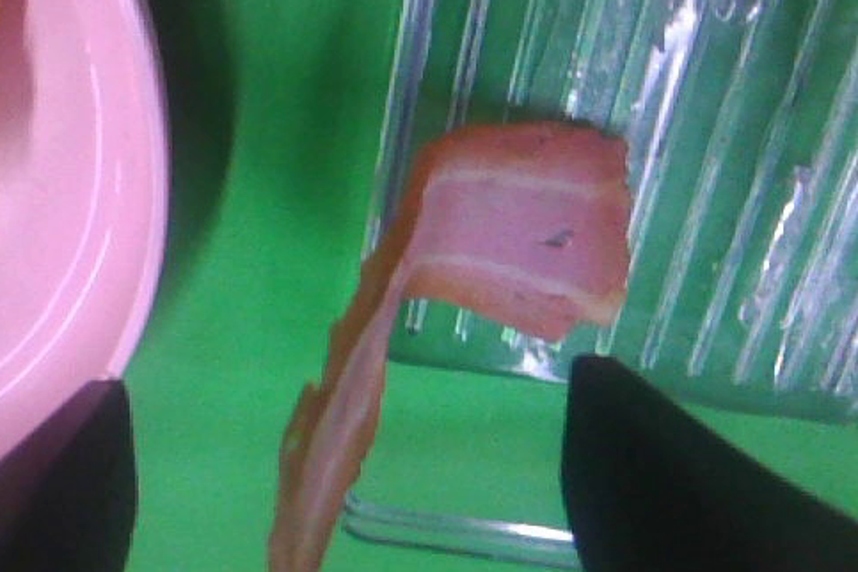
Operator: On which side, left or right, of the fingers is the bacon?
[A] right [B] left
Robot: [A]
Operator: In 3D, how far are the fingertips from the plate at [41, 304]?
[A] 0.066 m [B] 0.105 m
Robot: [B]
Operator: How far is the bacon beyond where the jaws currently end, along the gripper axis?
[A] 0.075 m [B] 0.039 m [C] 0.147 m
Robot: [A]
